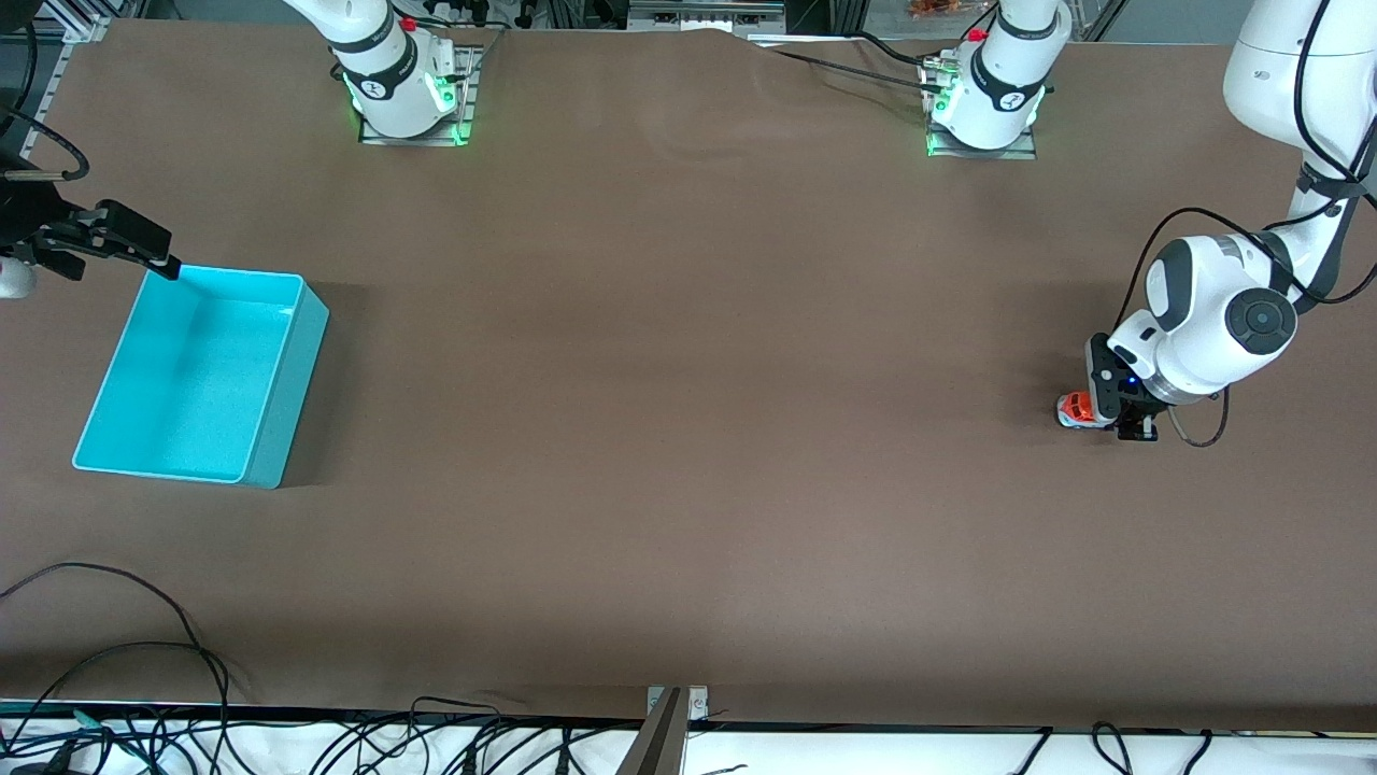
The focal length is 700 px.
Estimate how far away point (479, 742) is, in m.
0.930
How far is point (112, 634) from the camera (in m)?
0.989
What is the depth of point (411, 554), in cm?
102.1
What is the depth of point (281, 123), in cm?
126.9
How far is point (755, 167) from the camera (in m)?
1.226
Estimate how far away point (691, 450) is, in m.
1.075
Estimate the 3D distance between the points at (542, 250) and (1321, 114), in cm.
99.0
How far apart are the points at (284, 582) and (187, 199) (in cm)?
70.9
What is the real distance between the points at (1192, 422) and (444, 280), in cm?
121.4
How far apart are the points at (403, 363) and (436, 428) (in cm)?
12.8
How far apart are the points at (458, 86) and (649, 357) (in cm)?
63.4
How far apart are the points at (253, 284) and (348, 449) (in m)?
0.305
